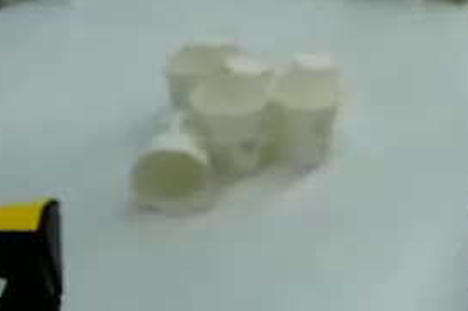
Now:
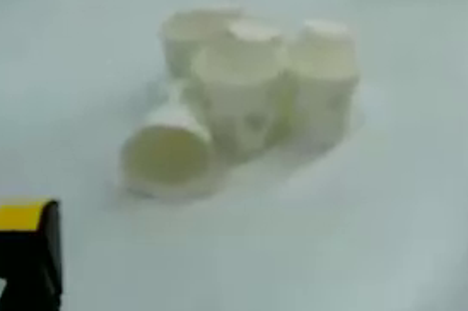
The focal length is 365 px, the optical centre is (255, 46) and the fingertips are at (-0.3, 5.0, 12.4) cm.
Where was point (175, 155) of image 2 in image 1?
[178, 174]
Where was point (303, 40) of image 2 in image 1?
[291, 73]
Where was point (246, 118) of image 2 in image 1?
[240, 144]
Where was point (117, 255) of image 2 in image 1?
[126, 261]
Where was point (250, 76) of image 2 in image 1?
[243, 106]
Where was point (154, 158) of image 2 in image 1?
[159, 177]
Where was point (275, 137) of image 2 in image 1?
[268, 158]
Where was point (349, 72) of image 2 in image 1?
[330, 102]
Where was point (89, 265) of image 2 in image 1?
[101, 270]
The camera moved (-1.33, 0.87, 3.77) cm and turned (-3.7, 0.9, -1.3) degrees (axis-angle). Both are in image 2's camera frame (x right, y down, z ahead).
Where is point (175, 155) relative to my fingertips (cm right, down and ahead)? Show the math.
In image 1: (178, 174)
Lens distortion: small
With the camera's turn undone = (178, 174) rotated by (3.7, -0.9, 1.3) degrees = (171, 147)
Disparity in y = 147 - 155 = -8 px, too small to triangulate
Depth by eye: about 25.9 cm
Right of the camera: about -6.0 cm
Down from the camera: about 8.1 cm
From the fingertips = (right, down, depth) - fingertips = (-6.0, 8.1, 25.9) - (-0.3, 5.0, 12.4) = (-5.7, 3.1, 13.5) cm
Would the fingertips close on that exact spot? no
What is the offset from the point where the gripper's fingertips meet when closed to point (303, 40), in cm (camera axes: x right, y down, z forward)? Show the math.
In image 1: (291, 73)
Lens distortion: small
With the camera's turn undone = (291, 73) rotated by (3.7, -0.9, 1.3) degrees = (285, 50)
Disparity in x = 285 - 303 = -18 px
Pixels from centre = 285 - 255 = 30 px
Depth = (focal length * move right - pixels from centre * move ahead) / disparity = (365 * (-1.33) - 30 * 3.77) / (-18) = (-485.45 - 113.1) / (-18) = -598.55 / (-18) = 33.3 cm
Right of the camera = (x - centre x) * depth / focal length = (303 - 255) * 33.3 / 365 = 4.4 cm
Down from the camera = (y - centre y) * depth / focal length = (40 - 46) * 33.3 / 365 = -0.5 cm
From the fingertips = (right, down, depth) - fingertips = (4.4, -0.5, 33.3) - (-0.3, 5.0, 12.4) = (4.7, -5.5, 20.9) cm
Would the fingertips close on that exact spot? no
